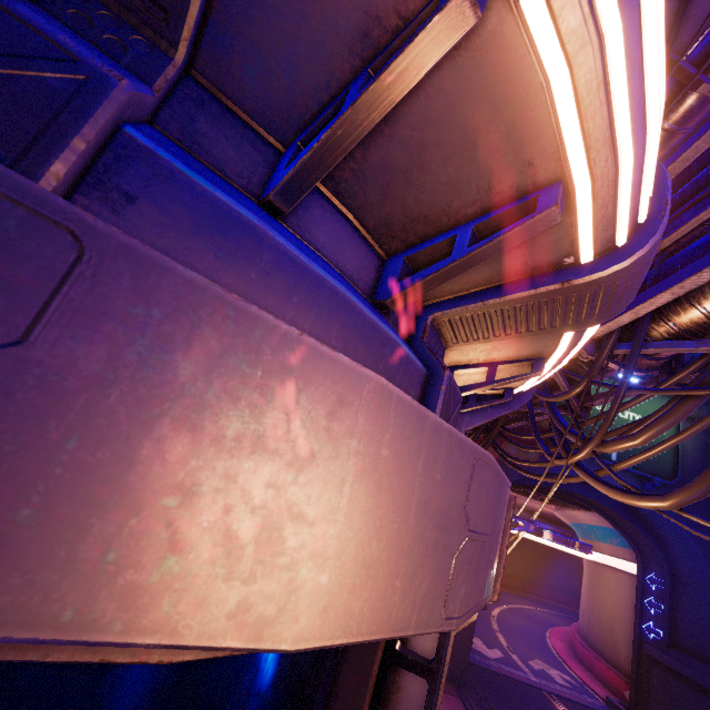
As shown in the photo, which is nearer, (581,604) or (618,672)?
(618,672)

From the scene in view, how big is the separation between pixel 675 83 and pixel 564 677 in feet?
110

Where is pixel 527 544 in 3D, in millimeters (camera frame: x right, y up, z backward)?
(27592, -30254, -56781)

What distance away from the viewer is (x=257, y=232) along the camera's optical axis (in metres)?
1.08

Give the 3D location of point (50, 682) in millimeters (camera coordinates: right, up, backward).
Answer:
(-920, -990, -1072)

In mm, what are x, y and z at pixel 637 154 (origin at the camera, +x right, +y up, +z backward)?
(1072, 760, -1348)

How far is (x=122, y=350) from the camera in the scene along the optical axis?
644 millimetres

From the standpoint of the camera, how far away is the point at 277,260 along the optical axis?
1122 millimetres

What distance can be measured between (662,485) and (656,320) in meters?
22.7

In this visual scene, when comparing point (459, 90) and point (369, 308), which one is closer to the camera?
point (459, 90)

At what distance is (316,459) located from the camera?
0.84 m

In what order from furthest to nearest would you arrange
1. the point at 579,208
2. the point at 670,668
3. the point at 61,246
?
the point at 670,668 > the point at 579,208 > the point at 61,246

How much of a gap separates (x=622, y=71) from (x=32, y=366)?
1690 mm

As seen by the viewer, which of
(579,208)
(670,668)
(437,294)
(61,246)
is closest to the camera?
(61,246)

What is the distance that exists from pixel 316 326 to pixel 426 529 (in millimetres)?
759

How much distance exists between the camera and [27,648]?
3.01 ft

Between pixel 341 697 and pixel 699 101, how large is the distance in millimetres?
8590

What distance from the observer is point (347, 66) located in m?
1.10

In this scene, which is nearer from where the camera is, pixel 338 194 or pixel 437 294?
pixel 338 194

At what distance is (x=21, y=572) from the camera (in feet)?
1.79

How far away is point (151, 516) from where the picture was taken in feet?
2.12

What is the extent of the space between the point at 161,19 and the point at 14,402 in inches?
43.3

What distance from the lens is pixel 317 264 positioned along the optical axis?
1.25 m
